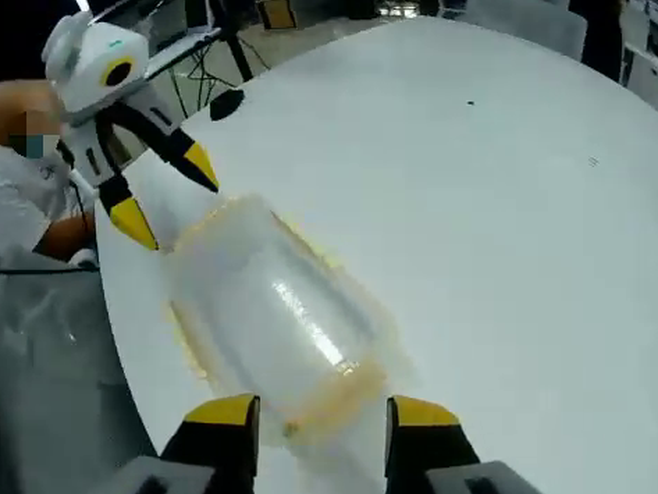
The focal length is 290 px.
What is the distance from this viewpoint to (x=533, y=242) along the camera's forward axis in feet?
0.765

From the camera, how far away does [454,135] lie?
341mm

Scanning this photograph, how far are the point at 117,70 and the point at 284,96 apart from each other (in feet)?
1.329

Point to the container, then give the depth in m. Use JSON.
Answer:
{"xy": [283, 317], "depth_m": 0.250}

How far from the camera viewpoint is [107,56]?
0.412ft

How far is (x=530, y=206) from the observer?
25.6cm

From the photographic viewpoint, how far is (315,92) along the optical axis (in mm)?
488

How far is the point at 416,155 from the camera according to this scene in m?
0.332

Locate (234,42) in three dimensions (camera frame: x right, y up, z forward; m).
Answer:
(-0.293, 0.657, 0.733)

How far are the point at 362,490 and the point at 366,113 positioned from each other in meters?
0.453

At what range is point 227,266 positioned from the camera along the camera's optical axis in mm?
294

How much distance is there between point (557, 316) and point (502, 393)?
0.276 feet

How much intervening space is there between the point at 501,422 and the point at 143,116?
37.9 centimetres

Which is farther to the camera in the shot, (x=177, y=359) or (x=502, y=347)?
(x=177, y=359)

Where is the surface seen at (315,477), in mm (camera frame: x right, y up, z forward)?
(-8, -170, 166)

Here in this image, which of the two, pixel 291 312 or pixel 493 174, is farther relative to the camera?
pixel 493 174

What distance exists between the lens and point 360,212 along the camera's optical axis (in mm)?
299

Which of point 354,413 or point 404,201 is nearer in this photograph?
point 354,413
